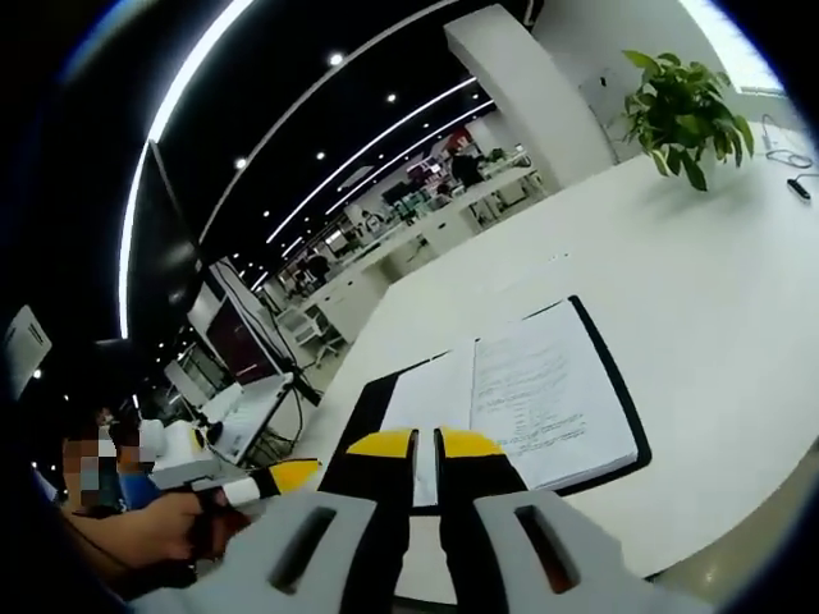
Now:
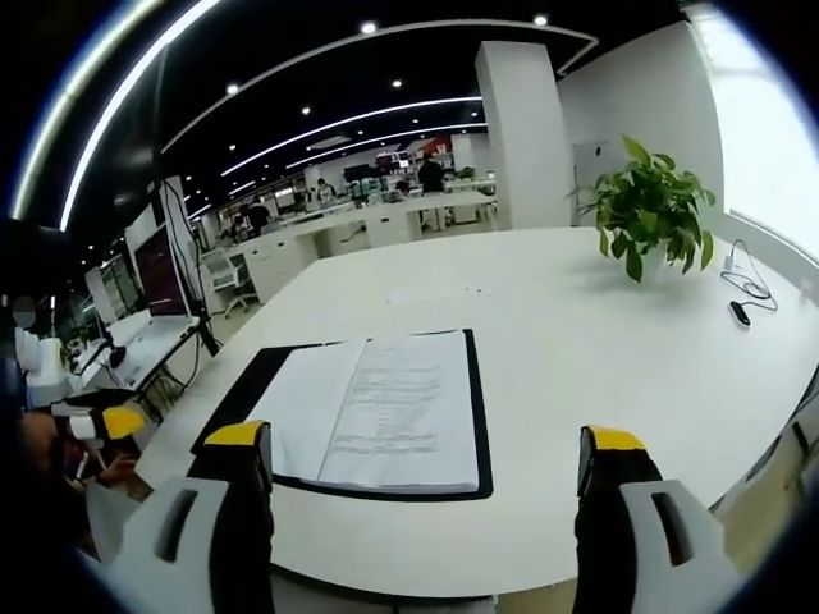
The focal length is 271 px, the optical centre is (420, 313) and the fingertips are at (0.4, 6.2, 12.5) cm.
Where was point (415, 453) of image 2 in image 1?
[564, 441]
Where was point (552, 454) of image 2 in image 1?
[699, 394]
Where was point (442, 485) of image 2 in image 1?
[602, 465]
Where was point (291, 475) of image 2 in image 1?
[428, 503]
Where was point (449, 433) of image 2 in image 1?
[593, 407]
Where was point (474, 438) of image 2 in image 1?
[619, 404]
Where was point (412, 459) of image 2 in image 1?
[563, 448]
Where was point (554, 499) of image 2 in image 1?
[719, 441]
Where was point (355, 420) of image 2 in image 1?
[489, 425]
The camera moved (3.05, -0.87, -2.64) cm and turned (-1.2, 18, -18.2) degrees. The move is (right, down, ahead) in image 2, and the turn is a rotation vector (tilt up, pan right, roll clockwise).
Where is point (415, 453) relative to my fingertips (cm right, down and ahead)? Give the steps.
Match in image 1: (564, 441)
Lens distortion: too large to triangulate
Estimated depth ~ 28.2 cm
Right of the camera ~ -0.6 cm
Down from the camera ~ 16.1 cm
Offset = (right, down, depth) - fingertips = (-0.6, 16.1, 28.2) - (0.4, 6.2, 12.5) = (-1.0, 9.9, 15.7) cm
Between the fingers? no
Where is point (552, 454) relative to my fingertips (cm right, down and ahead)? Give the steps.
Match in image 1: (699, 394)
Lens distortion: too large to triangulate
Estimated depth ~ 25.1 cm
Right of the camera ~ 15.0 cm
Down from the camera ~ 16.0 cm
Offset = (right, down, depth) - fingertips = (15.0, 16.0, 25.1) - (0.4, 6.2, 12.5) = (14.6, 9.8, 12.6) cm
Between the fingers? no
